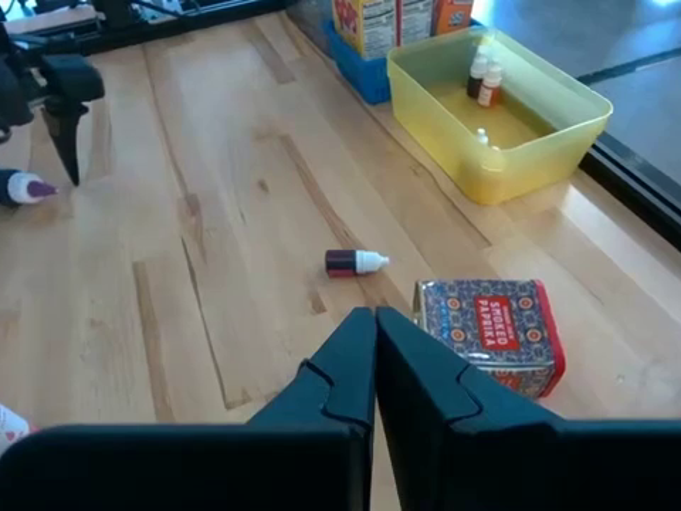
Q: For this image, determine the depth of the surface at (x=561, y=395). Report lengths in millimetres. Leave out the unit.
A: 293
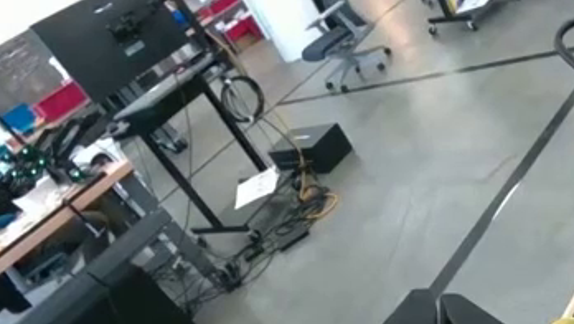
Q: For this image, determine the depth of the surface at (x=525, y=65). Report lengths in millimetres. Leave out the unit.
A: 3112
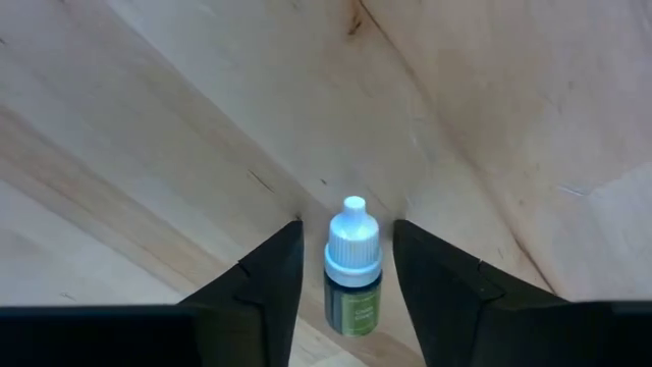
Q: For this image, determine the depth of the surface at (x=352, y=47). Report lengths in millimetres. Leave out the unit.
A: 80
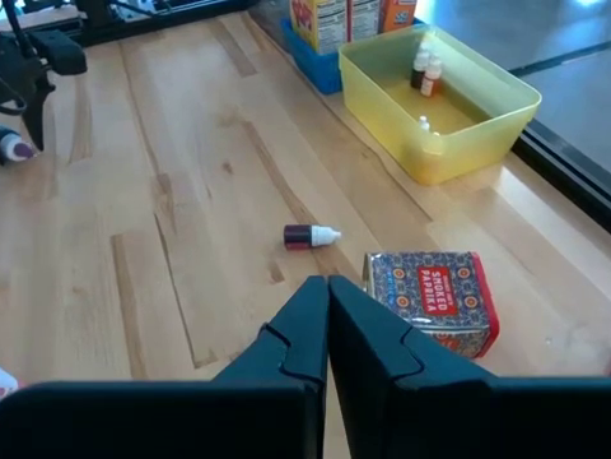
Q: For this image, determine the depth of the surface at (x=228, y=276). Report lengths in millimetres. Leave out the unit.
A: 346
